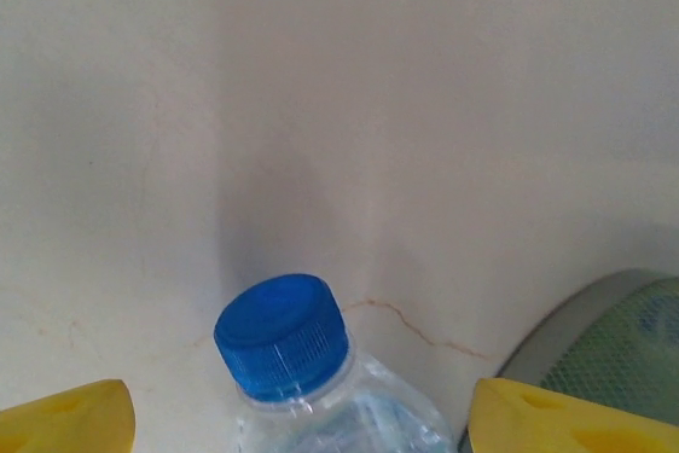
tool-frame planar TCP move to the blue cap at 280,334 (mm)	left 5; up 2
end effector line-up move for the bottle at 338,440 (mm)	right 10; down 30
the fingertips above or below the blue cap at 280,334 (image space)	below
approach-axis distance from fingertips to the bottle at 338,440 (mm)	17
